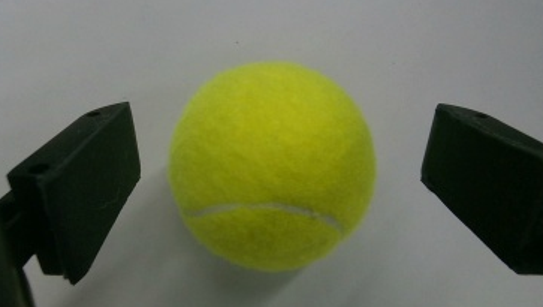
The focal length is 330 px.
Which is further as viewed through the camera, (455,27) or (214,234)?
(455,27)

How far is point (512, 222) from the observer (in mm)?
71

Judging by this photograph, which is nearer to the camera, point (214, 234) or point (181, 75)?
point (214, 234)

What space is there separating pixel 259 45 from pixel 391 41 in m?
0.076

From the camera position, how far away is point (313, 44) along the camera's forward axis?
0.165m

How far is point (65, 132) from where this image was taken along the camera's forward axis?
7.4 centimetres

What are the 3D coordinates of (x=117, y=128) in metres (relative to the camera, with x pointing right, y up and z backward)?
(-0.040, 0.007, -0.082)

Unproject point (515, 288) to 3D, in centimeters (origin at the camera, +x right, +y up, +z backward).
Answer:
(11.4, -6.3, -15.6)

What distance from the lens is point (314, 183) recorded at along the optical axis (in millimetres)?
79

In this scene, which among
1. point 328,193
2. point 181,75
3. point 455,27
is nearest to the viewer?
point 328,193

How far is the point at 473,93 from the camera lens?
184mm

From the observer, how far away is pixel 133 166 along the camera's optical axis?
89 millimetres

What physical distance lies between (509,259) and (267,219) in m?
0.054

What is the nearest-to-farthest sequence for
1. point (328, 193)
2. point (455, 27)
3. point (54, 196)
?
1. point (54, 196)
2. point (328, 193)
3. point (455, 27)

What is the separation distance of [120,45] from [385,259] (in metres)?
0.149

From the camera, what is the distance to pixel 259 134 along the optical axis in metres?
0.078

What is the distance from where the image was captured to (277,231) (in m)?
0.081

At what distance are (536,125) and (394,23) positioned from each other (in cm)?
10.1

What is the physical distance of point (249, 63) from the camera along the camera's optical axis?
6.01 inches

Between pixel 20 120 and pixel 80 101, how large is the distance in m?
0.023

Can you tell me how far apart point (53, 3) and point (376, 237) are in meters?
0.176

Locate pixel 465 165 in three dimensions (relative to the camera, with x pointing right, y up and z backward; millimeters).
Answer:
(48, -3, -81)

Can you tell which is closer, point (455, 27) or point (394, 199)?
point (394, 199)
